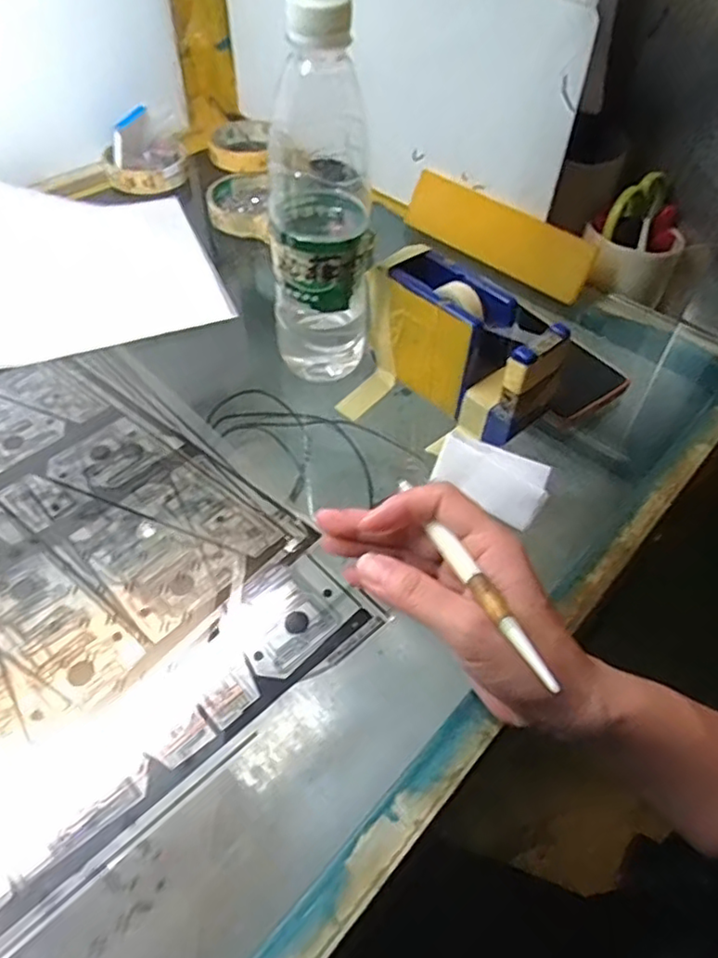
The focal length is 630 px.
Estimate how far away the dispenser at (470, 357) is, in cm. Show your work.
Edge pixels: (372, 277), (557, 387)
True size ≈ 14.3 cm
Size in pixels = sqrt((557 - 372)^2 + (387 - 277)^2) = 215 px
Distance from the camera = focal length * true size / size in pixels = 630 * 14.3 / 215 = 41.9 cm
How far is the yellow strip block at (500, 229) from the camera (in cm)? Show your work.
Edge pixels: (410, 197), (587, 278)
True size ≈ 17.4 cm
Size in pixels = sqrt((587 - 410)^2 + (278 - 197)^2) = 195 px
Distance from the camera = focal length * true size / size in pixels = 630 * 17.4 / 195 = 56.2 cm
